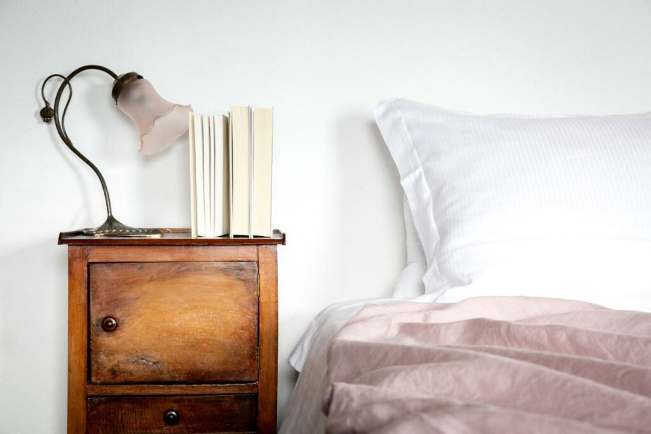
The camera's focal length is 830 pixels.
1. is the camera less than 1 m away from the book near (231,172)
no
2. what is distance of the bedside table to the camera
I need it in metres.
around 1.29 m
3. Checking: how far is the table lamp from my camera right now in metres?
around 1.42 m
4. Next, the distance between the table lamp near (142,114) and the bedside table near (171,333). I need it in metres.
around 0.39 m
5. Depth comparison between the spot at pixel (645,261) and the spot at pixel (185,82): which is farther?
the spot at pixel (185,82)
6. Which object lies further away from the lens, the spot at pixel (131,352) or the spot at pixel (437,2)?
the spot at pixel (437,2)
